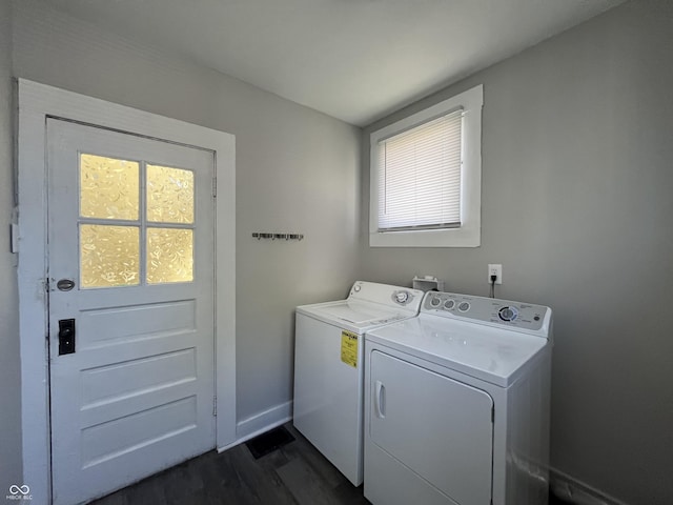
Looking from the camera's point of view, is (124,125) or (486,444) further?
(124,125)

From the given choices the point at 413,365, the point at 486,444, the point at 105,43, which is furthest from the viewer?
the point at 105,43

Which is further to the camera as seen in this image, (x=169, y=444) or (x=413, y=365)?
(x=169, y=444)

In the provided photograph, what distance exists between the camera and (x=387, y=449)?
1.26 metres

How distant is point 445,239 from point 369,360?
40.1 inches

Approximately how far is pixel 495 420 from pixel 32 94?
2.35m

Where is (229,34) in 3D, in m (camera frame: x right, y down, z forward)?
(-0.57, -1.17, 1.40)

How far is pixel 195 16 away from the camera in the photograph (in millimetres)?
1300

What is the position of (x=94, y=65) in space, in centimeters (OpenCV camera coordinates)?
(-124, -96, 134)

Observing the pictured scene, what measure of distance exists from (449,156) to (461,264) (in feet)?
2.53

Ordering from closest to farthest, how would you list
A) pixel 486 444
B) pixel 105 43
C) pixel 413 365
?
1. pixel 486 444
2. pixel 413 365
3. pixel 105 43

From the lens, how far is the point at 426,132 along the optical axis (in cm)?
200

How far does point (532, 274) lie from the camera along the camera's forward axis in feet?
4.87

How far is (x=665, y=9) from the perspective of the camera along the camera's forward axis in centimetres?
112

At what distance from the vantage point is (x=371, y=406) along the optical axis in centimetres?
133

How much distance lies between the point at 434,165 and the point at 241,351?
1.94 m

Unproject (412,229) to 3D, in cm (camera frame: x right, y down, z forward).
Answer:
(61, -18, 209)

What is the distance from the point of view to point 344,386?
59.2 inches

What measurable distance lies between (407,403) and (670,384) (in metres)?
1.12

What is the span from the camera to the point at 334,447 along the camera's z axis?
1.57 m

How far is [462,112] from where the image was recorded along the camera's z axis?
5.80ft

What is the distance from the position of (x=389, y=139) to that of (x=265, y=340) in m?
1.93
